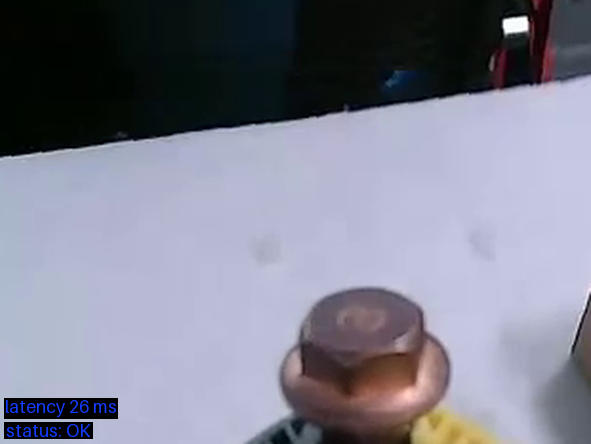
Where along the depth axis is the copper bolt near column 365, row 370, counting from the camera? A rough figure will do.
103 mm
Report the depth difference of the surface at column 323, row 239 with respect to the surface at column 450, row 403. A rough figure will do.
80 mm
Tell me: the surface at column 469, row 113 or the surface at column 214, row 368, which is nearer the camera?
the surface at column 214, row 368
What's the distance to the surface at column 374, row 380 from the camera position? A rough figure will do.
104 mm
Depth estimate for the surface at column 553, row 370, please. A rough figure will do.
383 mm
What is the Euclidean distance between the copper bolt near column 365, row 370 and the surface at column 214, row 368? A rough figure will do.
294 mm
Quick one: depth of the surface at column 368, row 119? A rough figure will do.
530 mm
